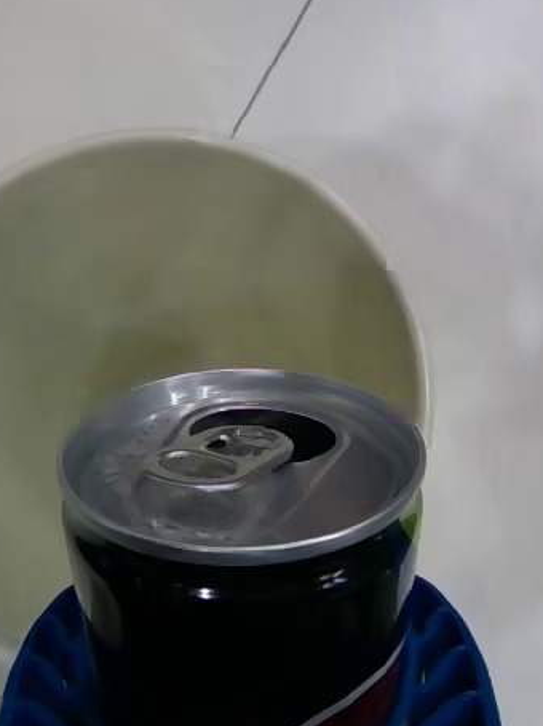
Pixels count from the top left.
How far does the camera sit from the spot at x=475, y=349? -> Roughly 18.5 inches from the viewpoint.
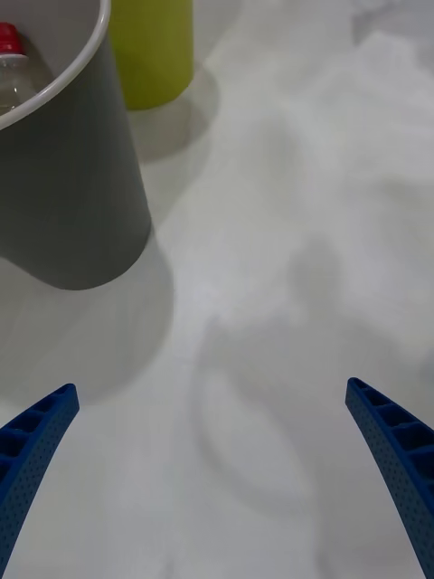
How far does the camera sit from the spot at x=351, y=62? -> Roughly 20.0 inches from the viewpoint.
